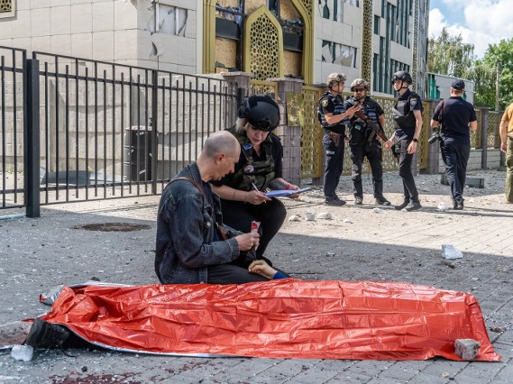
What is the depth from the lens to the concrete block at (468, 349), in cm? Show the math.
Edges: (454, 346), (480, 346)
Physical size across the line of sight ≈ 14.5 cm
Size in the image = 480 - 454 = 26 px
Focal length ≈ 740 px
Distance = focal length · physical size / size in the image = 740 · 14.5 / 26 = 412.7 cm
